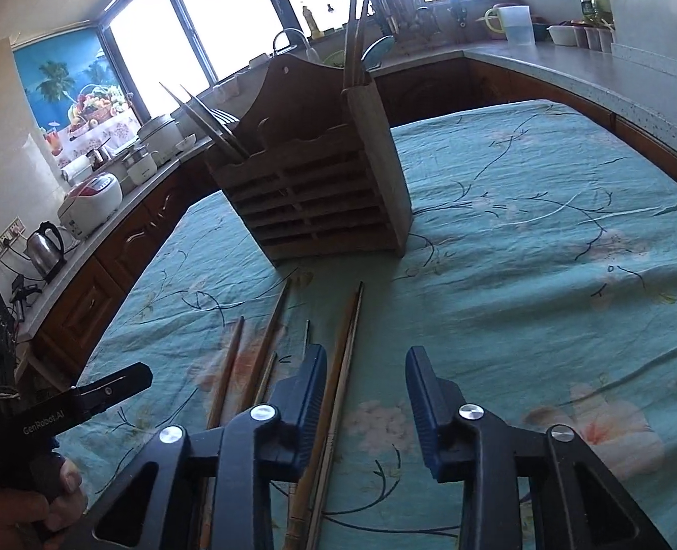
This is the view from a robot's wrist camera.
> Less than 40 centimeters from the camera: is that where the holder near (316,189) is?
yes
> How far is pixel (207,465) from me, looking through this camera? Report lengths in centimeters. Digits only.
6.4
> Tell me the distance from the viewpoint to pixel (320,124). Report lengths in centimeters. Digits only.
23.3
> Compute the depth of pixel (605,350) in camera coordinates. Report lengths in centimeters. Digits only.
11.6
